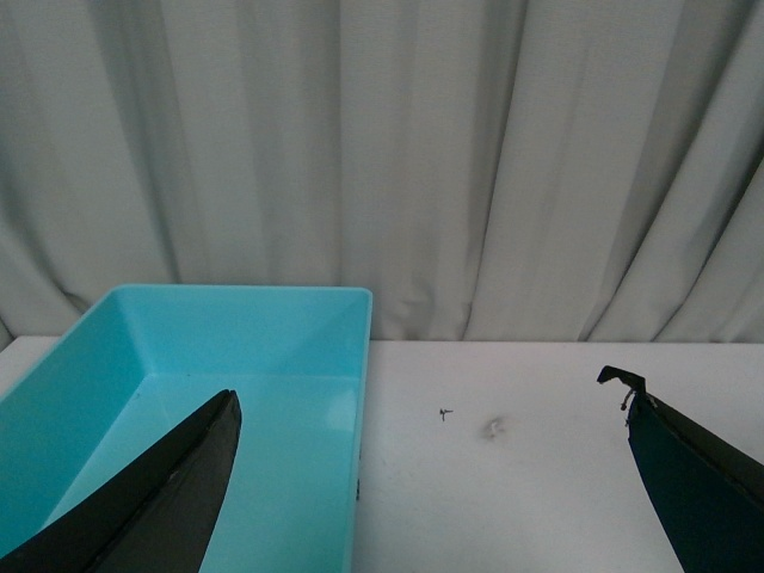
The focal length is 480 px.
For the fingers to line up with the turquoise bin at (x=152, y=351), the hand should shift 24 cm left.
